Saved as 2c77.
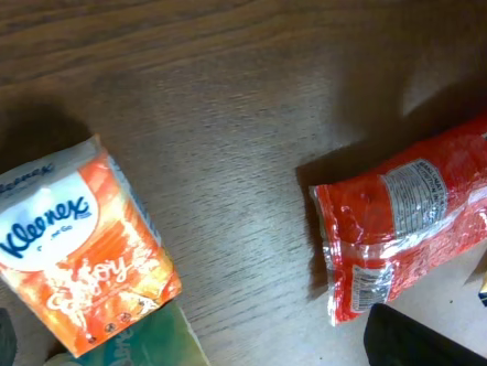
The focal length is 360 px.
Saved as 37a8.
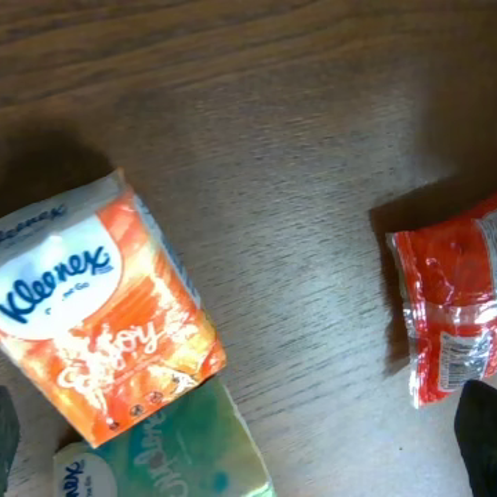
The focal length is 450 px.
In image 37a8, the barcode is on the right.
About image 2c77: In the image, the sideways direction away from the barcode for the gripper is left.
